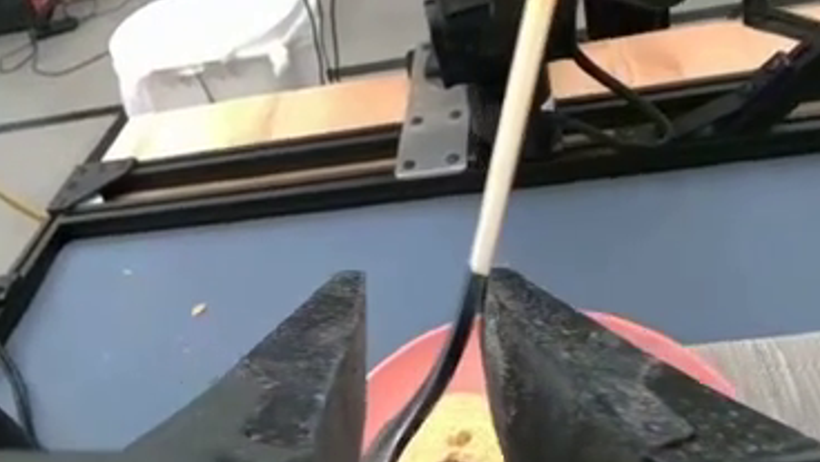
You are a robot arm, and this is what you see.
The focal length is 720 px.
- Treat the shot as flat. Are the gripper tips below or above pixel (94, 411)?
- Above.
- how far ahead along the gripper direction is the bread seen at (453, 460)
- 16.6 cm.
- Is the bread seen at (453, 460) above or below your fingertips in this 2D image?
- Below.
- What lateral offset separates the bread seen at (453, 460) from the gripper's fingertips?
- Right: 2.8 cm.
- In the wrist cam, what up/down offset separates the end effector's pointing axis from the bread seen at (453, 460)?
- Down: 17.2 cm.
